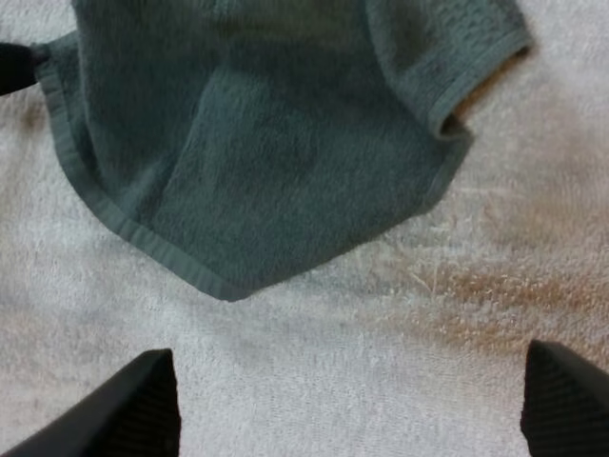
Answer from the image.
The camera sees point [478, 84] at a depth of 31 centimetres.
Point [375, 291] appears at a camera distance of 32 centimetres.
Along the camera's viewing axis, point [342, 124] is 33 centimetres out.
